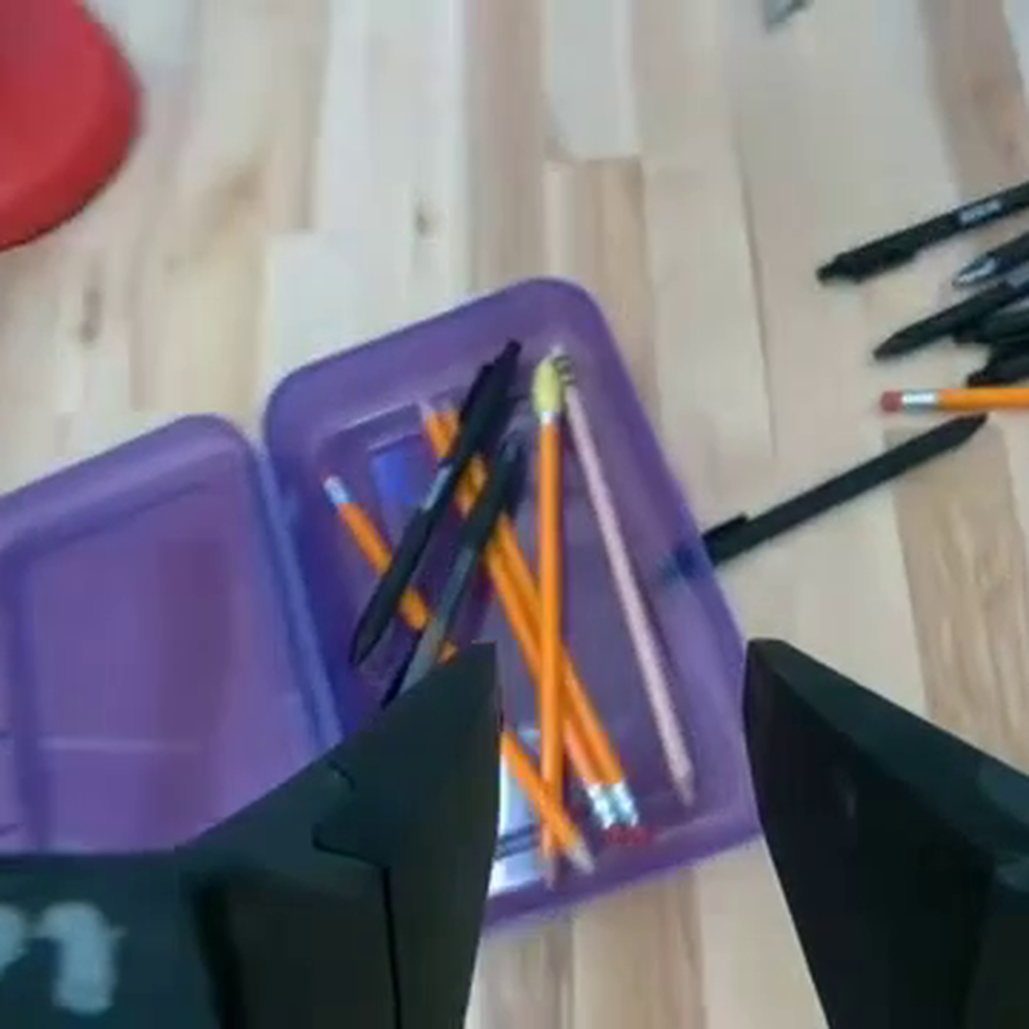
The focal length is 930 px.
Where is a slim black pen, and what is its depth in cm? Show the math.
Position in the image: (487, 401)
Edges: (358, 664), (517, 344)
Size in pixels = sqrt((517 - 358)^2 + (664 - 344)^2) = 357 px
Real size ≈ 14.3 cm
Depth = focal length * real size / size in pixels = 930 * 14.3 / 357 = 37.3 cm
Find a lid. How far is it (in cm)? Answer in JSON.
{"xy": [144, 713], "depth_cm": 35.6}
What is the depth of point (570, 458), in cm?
37.4
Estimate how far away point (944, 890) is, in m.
0.064
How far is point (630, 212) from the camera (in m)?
0.417
